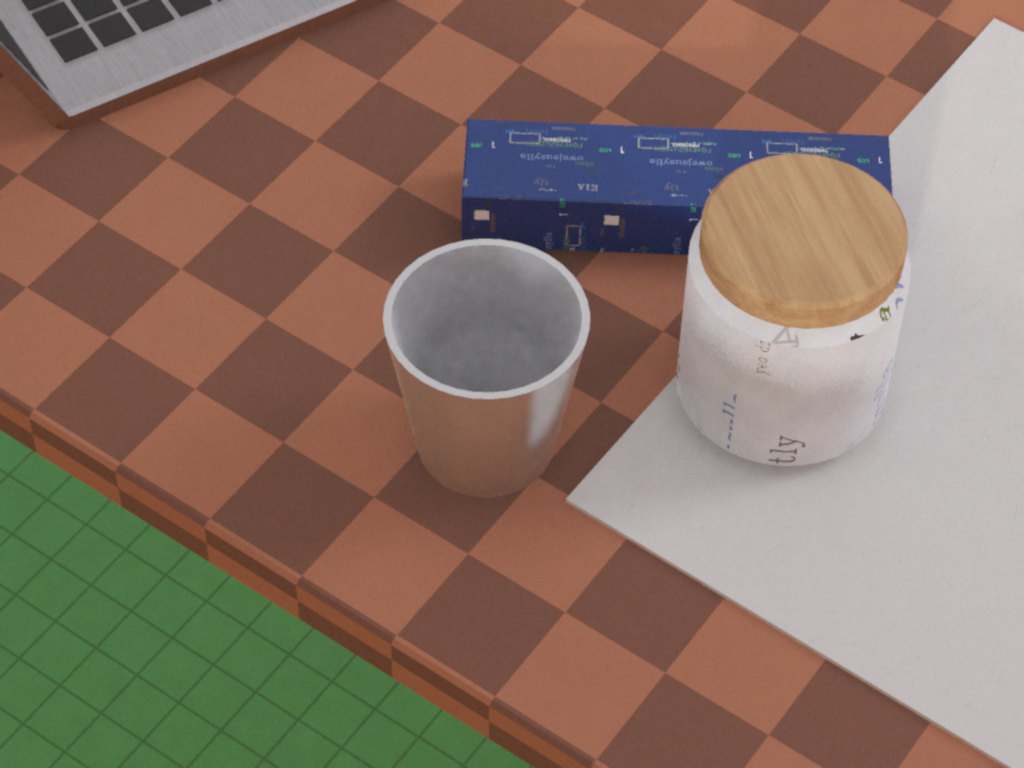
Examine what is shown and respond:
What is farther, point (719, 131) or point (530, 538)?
point (719, 131)

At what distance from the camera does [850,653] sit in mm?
966

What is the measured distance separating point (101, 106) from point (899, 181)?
349 millimetres

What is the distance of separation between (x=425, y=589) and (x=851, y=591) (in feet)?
0.534

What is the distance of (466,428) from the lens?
0.962m

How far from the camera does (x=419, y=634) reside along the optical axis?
0.971 metres

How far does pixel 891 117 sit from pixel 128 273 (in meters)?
0.342

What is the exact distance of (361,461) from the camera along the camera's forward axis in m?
1.020

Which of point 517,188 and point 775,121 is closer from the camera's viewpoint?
point 517,188

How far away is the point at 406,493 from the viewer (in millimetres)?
1011

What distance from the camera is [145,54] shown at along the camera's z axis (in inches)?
44.91

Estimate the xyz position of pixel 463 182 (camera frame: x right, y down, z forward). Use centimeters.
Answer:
(-2.0, -8.4, 106.7)

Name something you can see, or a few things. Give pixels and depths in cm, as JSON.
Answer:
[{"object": "box", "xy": [620, 179], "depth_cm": 106.8}]

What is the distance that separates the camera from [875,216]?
0.966 m

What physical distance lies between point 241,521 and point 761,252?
0.748ft

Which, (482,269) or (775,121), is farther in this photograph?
(775,121)

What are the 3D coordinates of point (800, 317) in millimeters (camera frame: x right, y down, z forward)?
(106, -24, 944)

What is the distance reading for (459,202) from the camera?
43.51 inches
